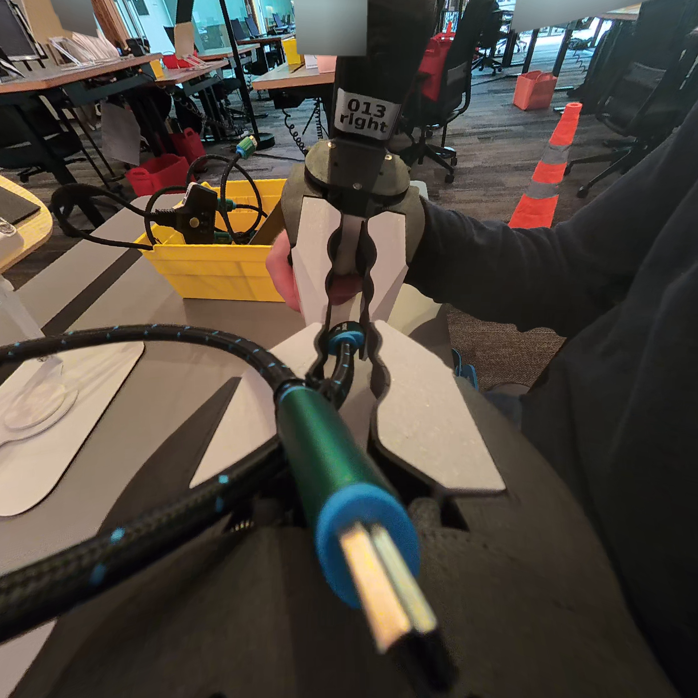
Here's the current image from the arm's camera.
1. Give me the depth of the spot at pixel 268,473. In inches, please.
2.6 inches
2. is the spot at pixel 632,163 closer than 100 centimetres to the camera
No
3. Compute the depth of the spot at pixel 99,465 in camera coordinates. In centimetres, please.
30.5 centimetres
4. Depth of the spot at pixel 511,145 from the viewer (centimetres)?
277.9 centimetres
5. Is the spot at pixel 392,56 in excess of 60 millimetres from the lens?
Yes
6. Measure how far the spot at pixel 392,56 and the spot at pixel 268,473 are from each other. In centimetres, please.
20.3 centimetres
